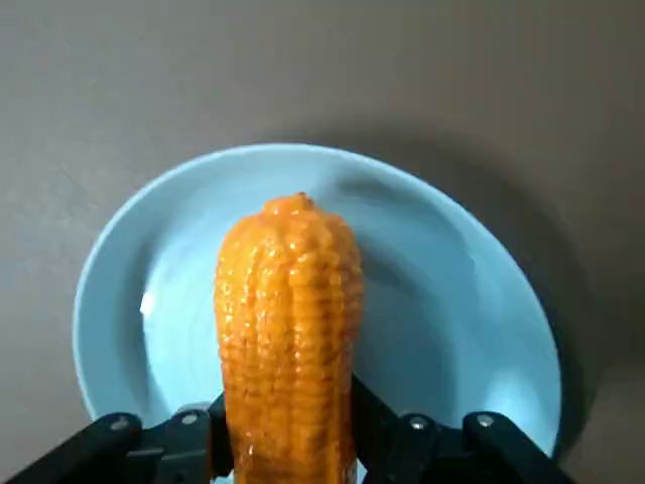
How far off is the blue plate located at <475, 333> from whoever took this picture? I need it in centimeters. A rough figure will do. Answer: Estimated at 14 centimeters.
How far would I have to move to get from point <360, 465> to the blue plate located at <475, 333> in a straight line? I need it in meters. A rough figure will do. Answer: It comes to 0.08 meters.
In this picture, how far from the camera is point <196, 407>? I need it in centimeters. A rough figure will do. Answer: Its depth is about 11 centimeters.
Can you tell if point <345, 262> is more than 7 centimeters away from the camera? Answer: Yes
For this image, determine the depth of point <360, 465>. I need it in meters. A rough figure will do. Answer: About 0.08 meters from the camera.
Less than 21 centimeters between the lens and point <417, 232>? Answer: Yes
